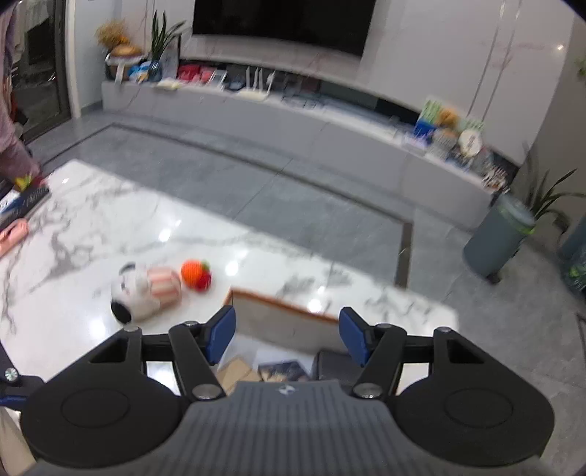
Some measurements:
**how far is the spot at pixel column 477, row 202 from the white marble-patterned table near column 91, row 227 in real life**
1.73 m

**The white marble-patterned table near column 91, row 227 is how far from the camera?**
0.49 m

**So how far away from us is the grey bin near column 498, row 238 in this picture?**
1.03 m

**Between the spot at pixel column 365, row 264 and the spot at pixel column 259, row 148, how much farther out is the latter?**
0.55 m

